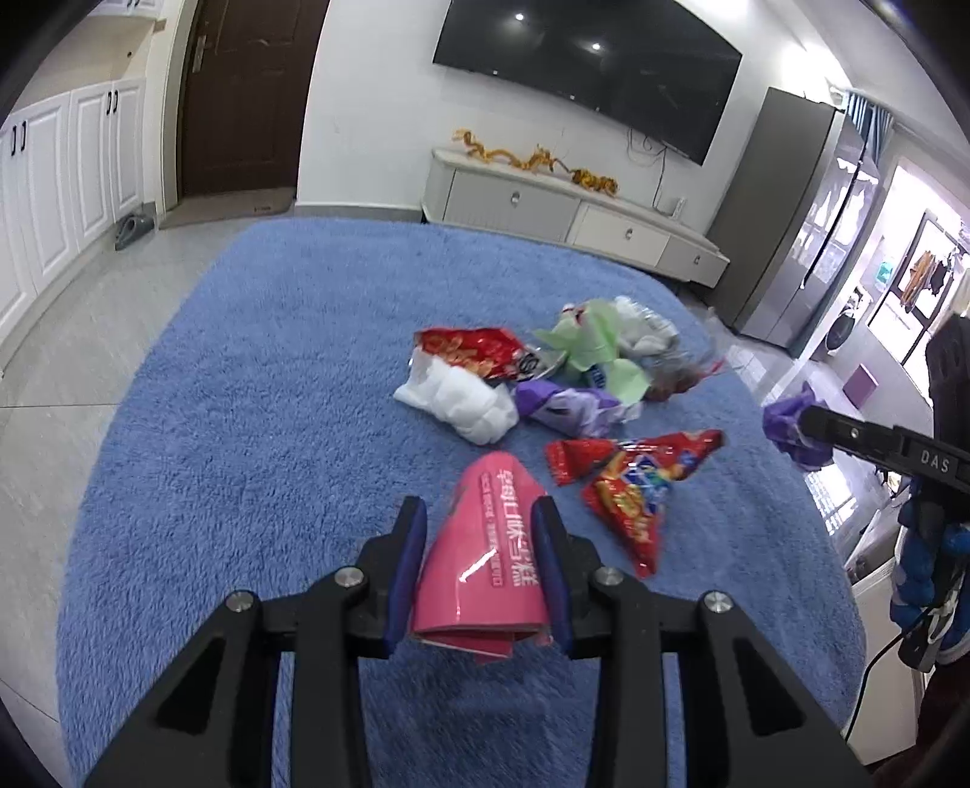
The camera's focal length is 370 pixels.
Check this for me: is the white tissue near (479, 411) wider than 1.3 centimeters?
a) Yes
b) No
a
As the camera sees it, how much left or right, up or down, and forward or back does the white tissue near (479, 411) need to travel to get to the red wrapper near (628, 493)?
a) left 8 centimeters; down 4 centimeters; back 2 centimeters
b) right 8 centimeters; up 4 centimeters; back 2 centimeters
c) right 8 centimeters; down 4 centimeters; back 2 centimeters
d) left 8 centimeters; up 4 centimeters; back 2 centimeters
c
